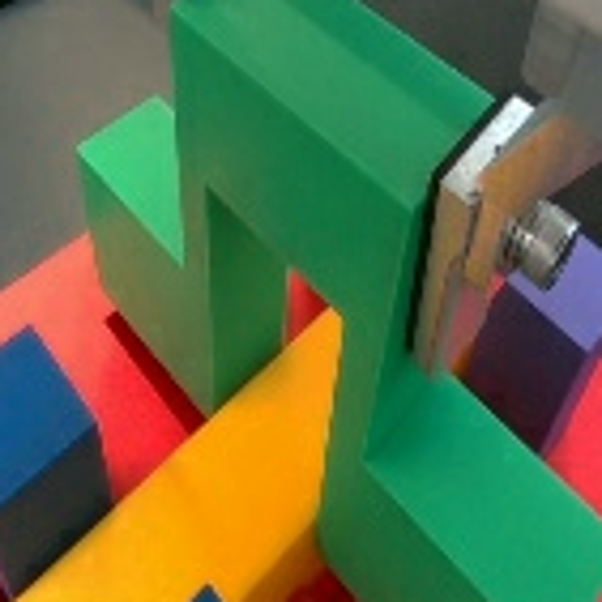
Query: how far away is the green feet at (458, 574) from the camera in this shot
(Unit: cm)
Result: 13.2
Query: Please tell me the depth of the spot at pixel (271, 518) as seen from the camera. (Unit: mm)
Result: 172
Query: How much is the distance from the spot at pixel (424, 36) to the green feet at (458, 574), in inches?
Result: 10.7
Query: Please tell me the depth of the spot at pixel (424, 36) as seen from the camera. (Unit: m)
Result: 0.359
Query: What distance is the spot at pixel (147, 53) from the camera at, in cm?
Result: 41.5
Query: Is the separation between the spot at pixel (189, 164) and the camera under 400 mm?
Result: Yes
